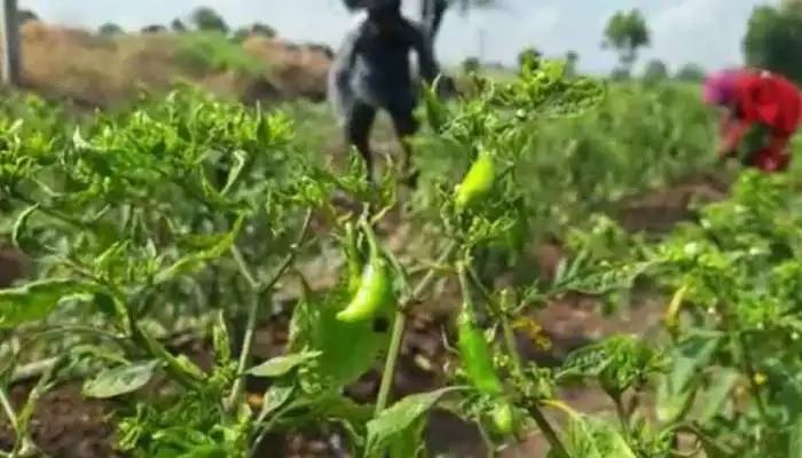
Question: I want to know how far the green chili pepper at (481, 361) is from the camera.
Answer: 1.73 m

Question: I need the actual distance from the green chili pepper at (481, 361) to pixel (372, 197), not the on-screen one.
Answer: 0.18 m

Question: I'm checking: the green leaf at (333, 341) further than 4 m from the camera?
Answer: No

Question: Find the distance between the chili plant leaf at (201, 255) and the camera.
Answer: 1.80 m

